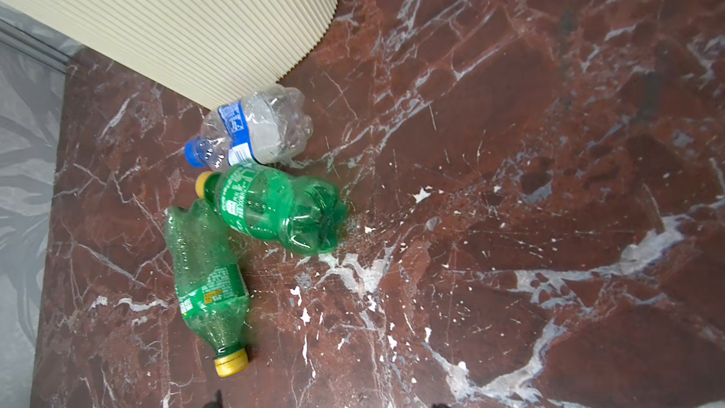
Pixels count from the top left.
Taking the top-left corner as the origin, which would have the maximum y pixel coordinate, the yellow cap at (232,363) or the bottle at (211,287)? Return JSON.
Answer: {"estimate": "the yellow cap"}
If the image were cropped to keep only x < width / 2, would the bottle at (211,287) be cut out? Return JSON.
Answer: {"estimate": "no"}
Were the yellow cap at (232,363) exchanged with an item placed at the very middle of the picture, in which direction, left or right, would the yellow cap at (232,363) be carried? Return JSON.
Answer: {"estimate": "right"}
